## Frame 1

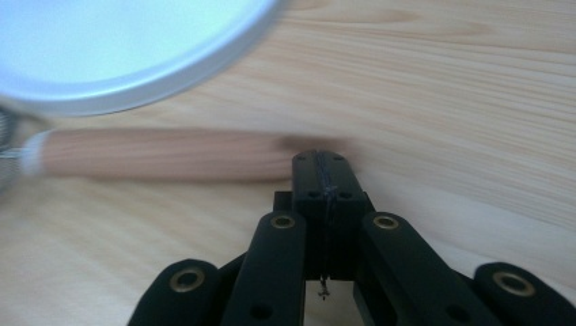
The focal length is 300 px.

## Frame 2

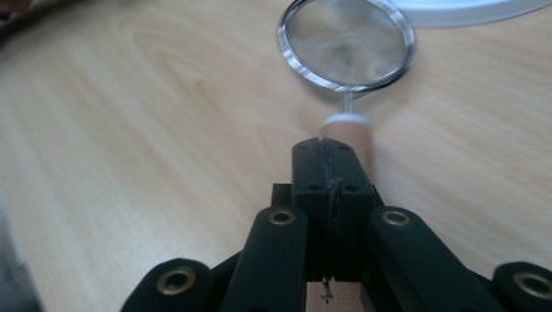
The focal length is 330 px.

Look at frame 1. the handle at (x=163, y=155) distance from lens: 13.2 centimeters
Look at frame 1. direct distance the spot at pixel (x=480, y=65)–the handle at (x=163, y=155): 15.1 centimeters
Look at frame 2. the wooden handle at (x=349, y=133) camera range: 13.4 centimeters
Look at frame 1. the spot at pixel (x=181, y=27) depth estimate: 15.7 centimeters
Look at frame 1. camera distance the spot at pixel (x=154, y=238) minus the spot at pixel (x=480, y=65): -2.1 centimeters
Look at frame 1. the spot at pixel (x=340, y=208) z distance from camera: 7.6 centimeters
